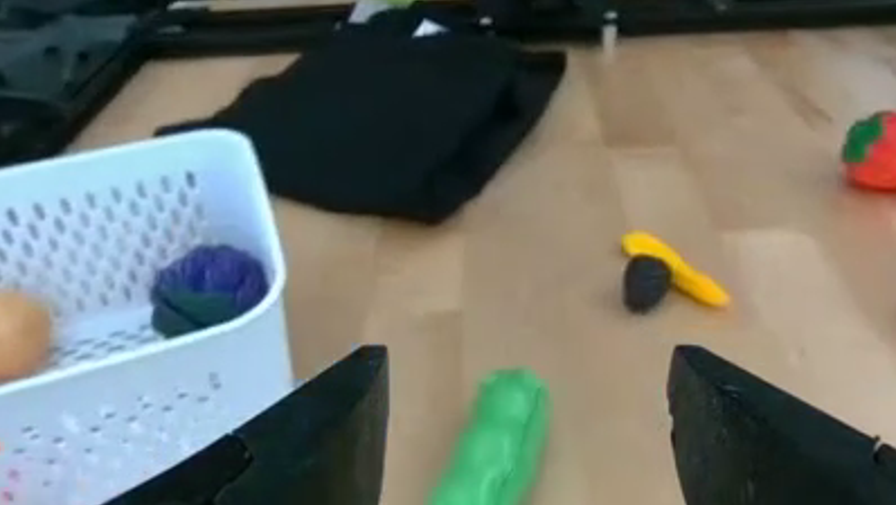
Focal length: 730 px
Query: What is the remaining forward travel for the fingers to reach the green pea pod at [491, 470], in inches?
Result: Around 4.3 in to go.
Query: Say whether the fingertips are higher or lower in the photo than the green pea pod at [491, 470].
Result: The fingertips are higher in the photo.
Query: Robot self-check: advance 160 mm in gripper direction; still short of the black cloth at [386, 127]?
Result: Yep
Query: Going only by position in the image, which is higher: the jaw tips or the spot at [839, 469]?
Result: In the image, the jaw tips appear higher than the spot at [839, 469].
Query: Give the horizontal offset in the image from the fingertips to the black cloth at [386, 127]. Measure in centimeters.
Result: Something like 6.4 cm to the left.
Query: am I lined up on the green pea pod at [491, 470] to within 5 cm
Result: Nope
